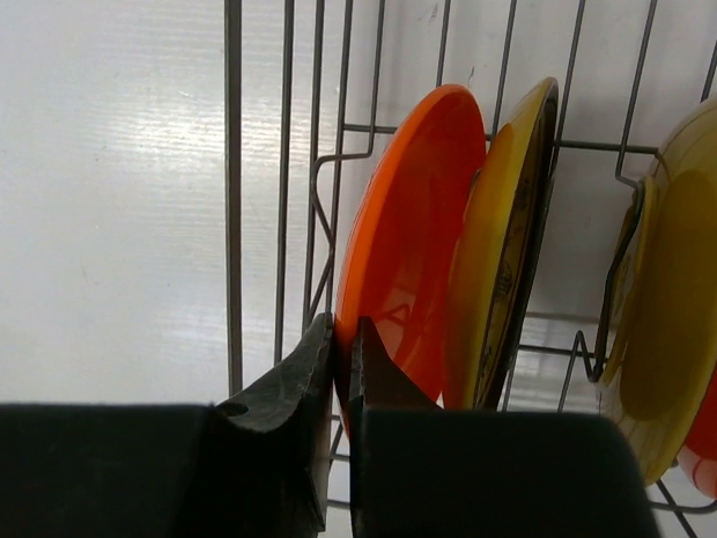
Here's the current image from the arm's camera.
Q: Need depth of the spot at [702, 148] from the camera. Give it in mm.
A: 137
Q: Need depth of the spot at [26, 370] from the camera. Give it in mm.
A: 323
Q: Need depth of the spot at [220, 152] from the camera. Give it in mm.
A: 262
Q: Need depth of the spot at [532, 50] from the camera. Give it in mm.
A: 226
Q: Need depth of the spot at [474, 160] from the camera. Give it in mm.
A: 201
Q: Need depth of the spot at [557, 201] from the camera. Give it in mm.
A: 245
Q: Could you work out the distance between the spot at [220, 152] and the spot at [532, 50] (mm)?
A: 177
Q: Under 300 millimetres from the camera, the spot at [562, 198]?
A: yes
